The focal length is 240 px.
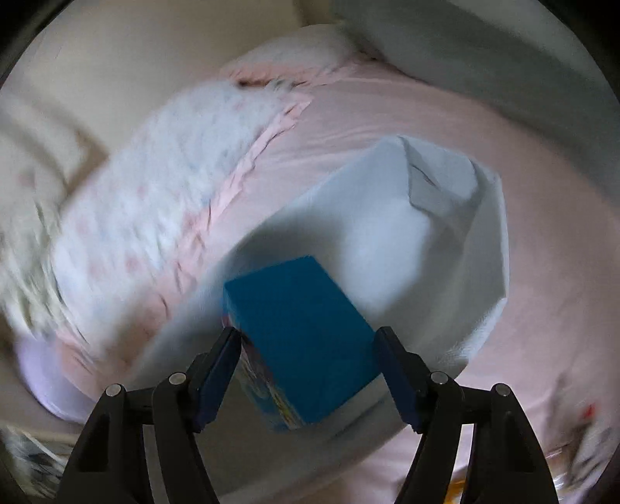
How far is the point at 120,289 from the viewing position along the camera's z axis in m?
0.220

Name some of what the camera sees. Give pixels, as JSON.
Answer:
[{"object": "pale grey fabric storage bin", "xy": [481, 240]}]

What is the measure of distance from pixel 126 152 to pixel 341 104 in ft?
1.231

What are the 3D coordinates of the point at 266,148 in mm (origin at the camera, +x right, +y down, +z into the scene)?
(-56, -170, 299)

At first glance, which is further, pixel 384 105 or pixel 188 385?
pixel 384 105

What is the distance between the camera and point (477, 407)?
55 millimetres

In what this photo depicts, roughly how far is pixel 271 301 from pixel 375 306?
8.7 centimetres

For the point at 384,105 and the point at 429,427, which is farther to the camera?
the point at 384,105

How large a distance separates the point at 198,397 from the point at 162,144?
38.2cm

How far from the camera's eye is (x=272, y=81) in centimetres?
45.3

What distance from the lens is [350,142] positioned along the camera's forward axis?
0.274 metres

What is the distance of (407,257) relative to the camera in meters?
0.179

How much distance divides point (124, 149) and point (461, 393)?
0.497 m

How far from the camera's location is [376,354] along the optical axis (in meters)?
0.101

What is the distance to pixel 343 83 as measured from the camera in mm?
380

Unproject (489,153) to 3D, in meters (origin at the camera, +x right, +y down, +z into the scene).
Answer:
(0.256, -0.164, 0.228)

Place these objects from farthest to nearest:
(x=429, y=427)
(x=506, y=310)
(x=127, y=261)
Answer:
(x=127, y=261)
(x=506, y=310)
(x=429, y=427)

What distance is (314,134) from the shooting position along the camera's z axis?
29.4 centimetres
